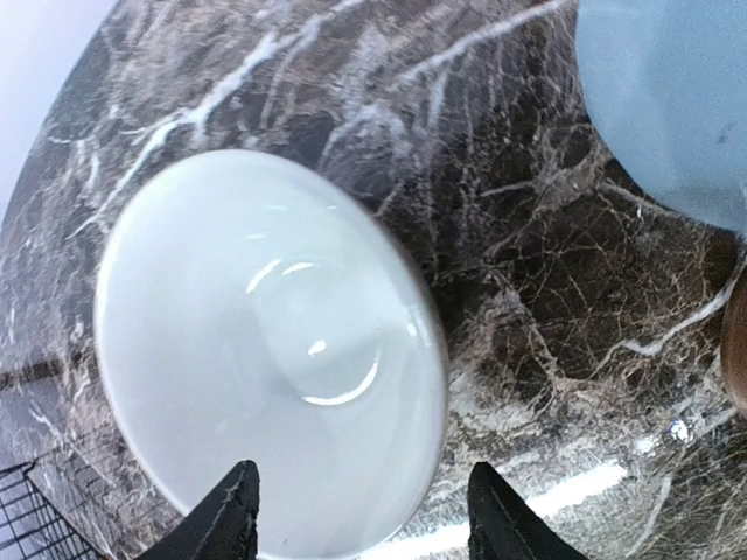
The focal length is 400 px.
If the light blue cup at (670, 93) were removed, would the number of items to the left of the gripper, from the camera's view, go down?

no

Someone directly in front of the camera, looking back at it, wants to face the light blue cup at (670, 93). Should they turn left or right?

left

